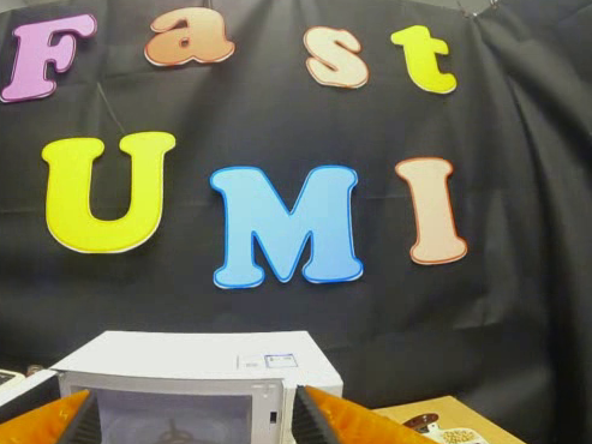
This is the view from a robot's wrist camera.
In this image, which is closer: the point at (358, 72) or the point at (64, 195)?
point at (64, 195)
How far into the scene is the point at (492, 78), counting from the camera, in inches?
41.2
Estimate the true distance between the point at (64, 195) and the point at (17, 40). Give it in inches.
22.9
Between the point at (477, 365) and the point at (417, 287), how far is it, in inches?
12.4
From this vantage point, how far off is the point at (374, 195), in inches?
36.9
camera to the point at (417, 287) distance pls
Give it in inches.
36.2
